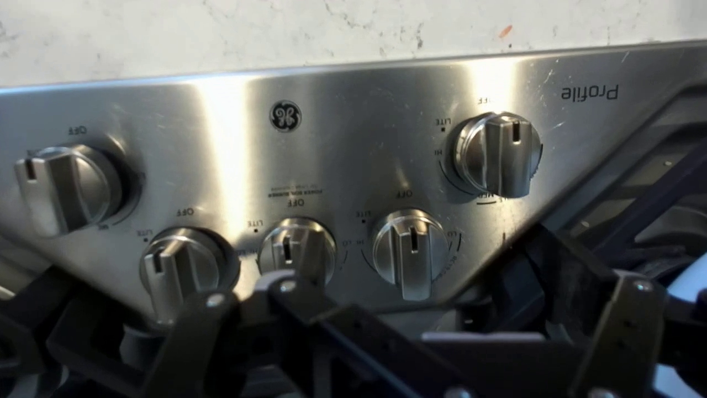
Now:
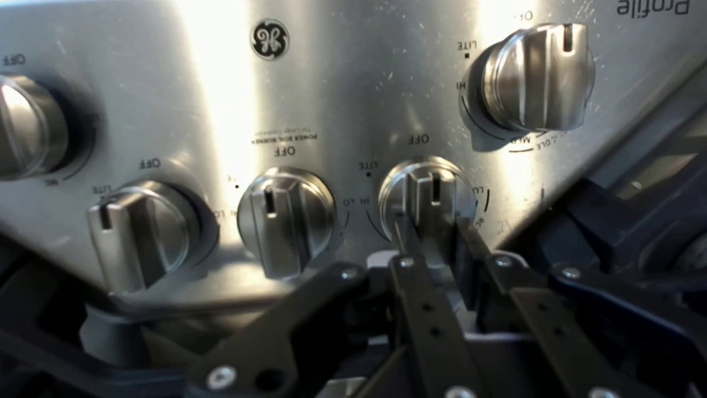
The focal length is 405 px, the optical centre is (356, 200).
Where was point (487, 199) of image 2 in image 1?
[459, 241]
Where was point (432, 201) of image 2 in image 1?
[411, 250]
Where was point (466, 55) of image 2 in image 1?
[442, 129]
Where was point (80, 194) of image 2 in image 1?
[126, 236]
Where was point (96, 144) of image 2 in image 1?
[141, 197]
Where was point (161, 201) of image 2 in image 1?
[197, 246]
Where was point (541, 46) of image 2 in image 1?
[497, 134]
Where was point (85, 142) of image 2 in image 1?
[132, 195]
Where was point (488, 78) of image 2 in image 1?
[459, 149]
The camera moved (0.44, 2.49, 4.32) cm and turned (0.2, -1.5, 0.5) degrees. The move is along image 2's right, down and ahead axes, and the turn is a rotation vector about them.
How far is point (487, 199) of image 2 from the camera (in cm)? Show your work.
Same point in image 1: (459, 241)
Lens distortion: small
Corrected for the turn = (459, 241) rotated by (-0.2, 1.5, -0.5) degrees = (471, 242)
Shift in y = 242 − 199 = 43 px
Pixels from centre = 242 − 200 = 42 px
Depth = (focal length × move down − pixels from centre × move ahead) ÷ shift = (405 × 2.49 − 42 × 4.32) ÷ 43 = (1008.45 − 181.44) ÷ 43 = 827.01 ÷ 43 = 19.2 cm
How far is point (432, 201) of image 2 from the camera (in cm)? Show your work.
Same point in image 1: (411, 250)
Lens distortion: small
Corrected for the turn = (411, 250) rotated by (-0.2, 1.5, -0.5) degrees = (422, 251)
Shift in y = 251 − 201 = 50 px
Pixels from centre = 251 − 200 = 51 px
Depth = (focal length × move down − pixels from centre × move ahead) ÷ shift = (405 × 2.49 − 51 × 4.32) ÷ 50 = (1008.45 − 220.32) ÷ 50 = 788.13 ÷ 50 = 15.8 cm
